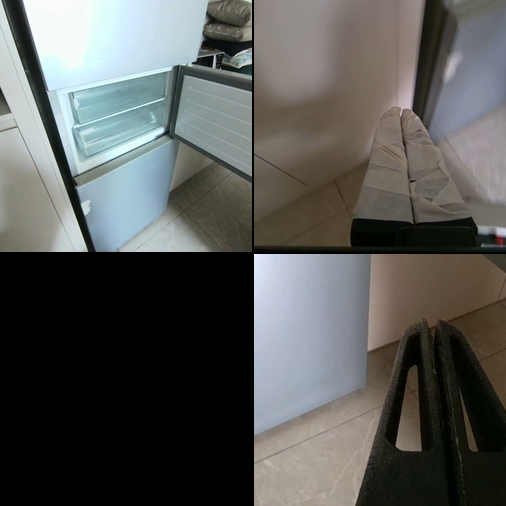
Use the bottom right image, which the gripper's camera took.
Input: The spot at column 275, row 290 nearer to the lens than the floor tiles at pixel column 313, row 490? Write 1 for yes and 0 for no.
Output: 1
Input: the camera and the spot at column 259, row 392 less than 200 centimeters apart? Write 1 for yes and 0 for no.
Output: 1
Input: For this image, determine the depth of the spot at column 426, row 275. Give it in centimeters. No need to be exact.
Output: 119 centimeters.
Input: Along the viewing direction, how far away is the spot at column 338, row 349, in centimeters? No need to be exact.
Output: It's roughly 110 centimeters from the lens.
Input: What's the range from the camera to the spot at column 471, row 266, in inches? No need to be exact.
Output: Roughly 50 inches.
